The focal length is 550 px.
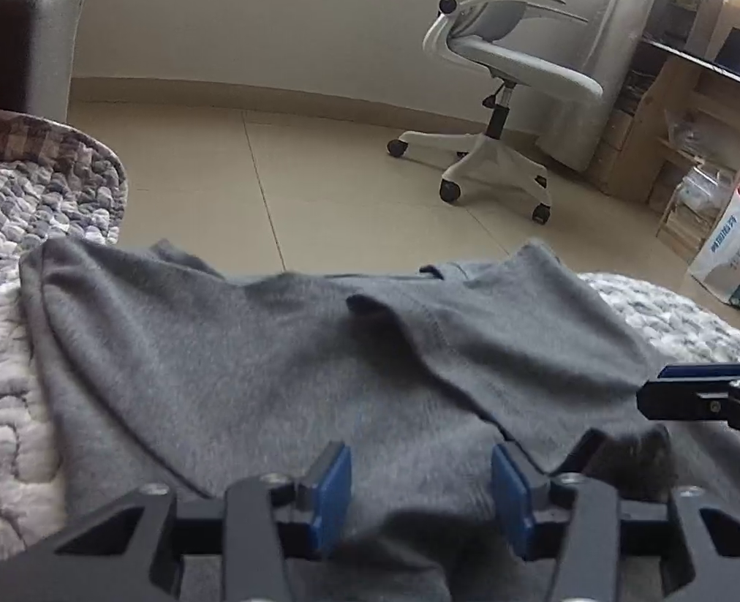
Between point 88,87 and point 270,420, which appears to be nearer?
point 270,420

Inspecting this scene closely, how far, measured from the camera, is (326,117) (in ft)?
6.48

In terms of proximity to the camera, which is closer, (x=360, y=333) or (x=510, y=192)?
(x=360, y=333)

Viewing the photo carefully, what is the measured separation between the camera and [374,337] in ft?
0.73

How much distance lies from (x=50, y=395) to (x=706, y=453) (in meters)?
0.27

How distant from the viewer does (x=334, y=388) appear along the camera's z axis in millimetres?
200

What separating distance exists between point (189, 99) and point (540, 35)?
1.36 m

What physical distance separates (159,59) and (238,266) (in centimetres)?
112.7

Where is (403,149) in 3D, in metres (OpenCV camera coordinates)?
(0.104, -0.500, 1.761)

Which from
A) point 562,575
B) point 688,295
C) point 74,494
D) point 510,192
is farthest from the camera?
point 510,192

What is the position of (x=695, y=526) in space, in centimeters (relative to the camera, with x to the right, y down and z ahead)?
(5.2, 3.6, 7.1)

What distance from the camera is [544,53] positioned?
197.5 centimetres

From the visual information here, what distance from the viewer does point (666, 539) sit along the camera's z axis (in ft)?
0.26

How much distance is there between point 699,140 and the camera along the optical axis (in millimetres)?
1862

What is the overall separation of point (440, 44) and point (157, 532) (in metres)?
1.54

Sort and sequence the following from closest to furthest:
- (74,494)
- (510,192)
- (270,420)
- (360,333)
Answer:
(74,494) → (270,420) → (360,333) → (510,192)

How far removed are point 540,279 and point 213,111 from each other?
1.72 meters

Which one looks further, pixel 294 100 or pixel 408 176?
pixel 294 100

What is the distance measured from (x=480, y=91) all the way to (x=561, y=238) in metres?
0.88

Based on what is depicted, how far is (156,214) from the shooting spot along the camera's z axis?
1113 millimetres

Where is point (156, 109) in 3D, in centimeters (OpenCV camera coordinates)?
(-73.3, -65.0, 168.0)

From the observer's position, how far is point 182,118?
1.65 m

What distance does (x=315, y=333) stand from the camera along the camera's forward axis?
218mm
